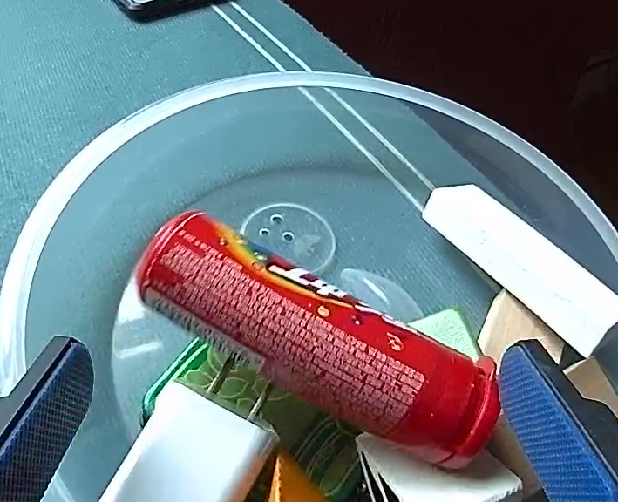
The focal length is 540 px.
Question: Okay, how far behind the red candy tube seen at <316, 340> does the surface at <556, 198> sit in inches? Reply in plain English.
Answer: It's 3.6 inches farther away.

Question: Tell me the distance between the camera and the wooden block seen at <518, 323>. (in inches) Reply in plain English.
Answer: 7.3 inches from the camera.

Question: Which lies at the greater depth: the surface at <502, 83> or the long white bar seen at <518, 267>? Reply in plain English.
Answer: That would be the surface at <502, 83>.

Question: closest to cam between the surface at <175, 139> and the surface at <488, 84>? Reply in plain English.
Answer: That's the surface at <175, 139>.

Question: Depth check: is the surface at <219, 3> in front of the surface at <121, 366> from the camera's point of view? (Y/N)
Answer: N.

